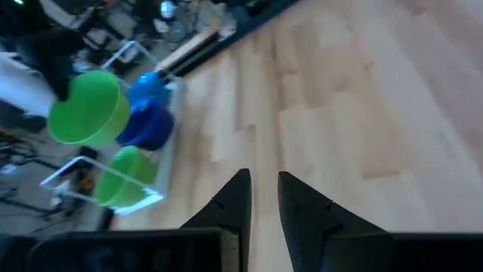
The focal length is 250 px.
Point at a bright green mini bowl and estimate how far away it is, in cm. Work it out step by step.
Pixel: (87, 119)
Endpoints: (52, 106), (129, 108)
Span in pixels = √((129 - 52)² + (108 - 106)²) = 77 px
True span ≈ 11.6 cm
Distance = focal length × true span / span in pixels = 250 × 11.6 / 77 = 37.7 cm
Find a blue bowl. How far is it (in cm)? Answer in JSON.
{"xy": [148, 129], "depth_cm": 47.3}
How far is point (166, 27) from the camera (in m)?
3.268
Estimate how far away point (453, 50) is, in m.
0.264
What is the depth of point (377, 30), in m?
0.341
